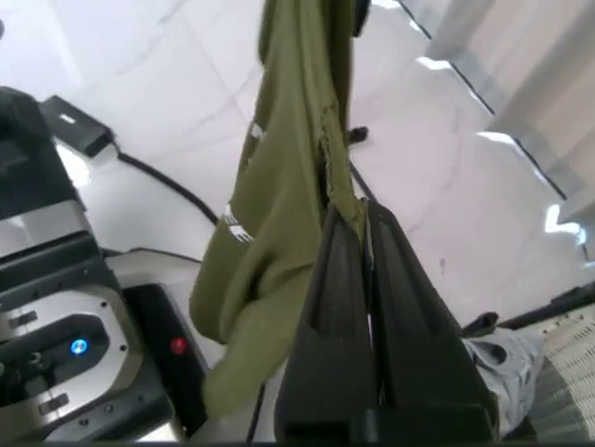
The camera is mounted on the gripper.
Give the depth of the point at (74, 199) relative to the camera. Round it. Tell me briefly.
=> It's about 2 feet away.
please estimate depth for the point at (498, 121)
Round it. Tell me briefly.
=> Approximately 5 feet.
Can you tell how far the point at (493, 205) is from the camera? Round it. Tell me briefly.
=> 4 feet from the camera.
